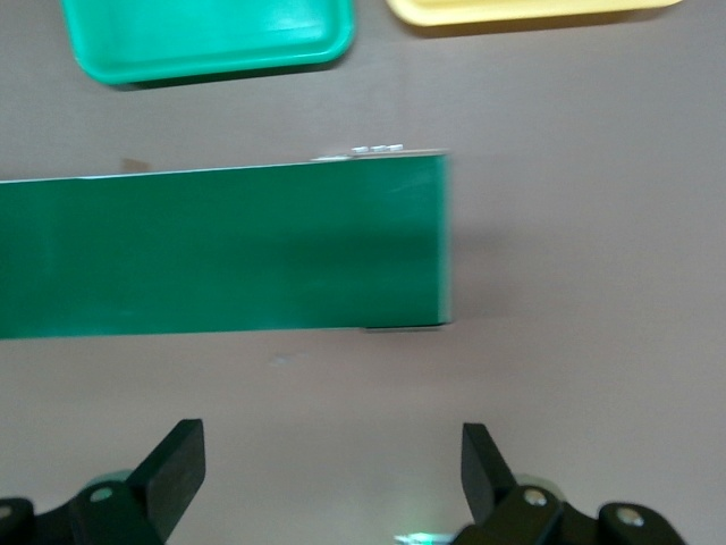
Is it the case that the spot at (513, 201) lies farther from the camera than the spot at (557, 480)?
[A] Yes [B] No
-> [B]
Need depth of the spot at (643, 301) from the camera.
[A] 0.274 m [B] 0.458 m
-> [B]
The spot at (539, 394) is how far from the camera?
[A] 0.495 m [B] 1.869 m [C] 0.255 m [D] 0.962 m
-> [A]
Find the distance between the spot at (542, 233) and the camera.
[A] 0.211 m [B] 0.443 m [C] 0.100 m [D] 0.048 m
-> [B]
How far is the spot at (567, 345) from me, looking through this camera?
[A] 0.477 m [B] 0.780 m
-> [A]
